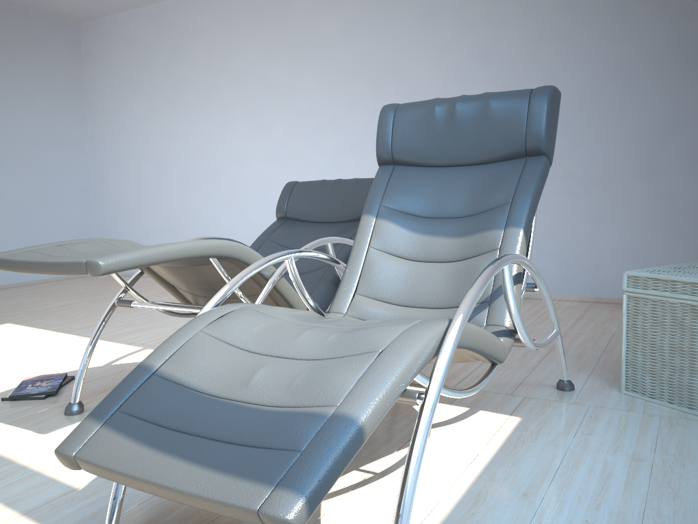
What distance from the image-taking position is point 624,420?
2.22 m

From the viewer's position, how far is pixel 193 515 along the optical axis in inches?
65.0

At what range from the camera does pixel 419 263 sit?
227 cm

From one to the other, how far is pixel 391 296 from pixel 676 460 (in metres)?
1.05

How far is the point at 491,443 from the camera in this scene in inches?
80.9

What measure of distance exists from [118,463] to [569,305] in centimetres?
385

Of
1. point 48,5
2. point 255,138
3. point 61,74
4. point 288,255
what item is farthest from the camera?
point 61,74

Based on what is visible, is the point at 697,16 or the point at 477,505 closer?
the point at 477,505

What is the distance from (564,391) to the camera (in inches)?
101

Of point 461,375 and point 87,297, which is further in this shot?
point 87,297

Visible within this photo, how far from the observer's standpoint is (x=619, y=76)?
14.0ft

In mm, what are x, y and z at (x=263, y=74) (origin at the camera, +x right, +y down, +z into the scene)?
(-821, -1796, 5802)

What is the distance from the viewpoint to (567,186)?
4.52m

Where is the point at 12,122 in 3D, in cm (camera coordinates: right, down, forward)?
(-355, -147, 637)

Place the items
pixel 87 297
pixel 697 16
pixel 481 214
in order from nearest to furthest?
pixel 481 214 < pixel 697 16 < pixel 87 297

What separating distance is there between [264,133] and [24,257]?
4045 mm

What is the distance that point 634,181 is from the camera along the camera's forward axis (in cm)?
429

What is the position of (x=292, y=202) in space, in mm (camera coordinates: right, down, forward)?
(-331, -351, 3559)

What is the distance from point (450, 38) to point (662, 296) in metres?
3.20

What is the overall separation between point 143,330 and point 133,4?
160 inches

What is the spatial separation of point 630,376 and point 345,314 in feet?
3.96

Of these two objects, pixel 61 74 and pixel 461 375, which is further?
pixel 61 74

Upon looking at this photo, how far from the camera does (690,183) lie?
162 inches
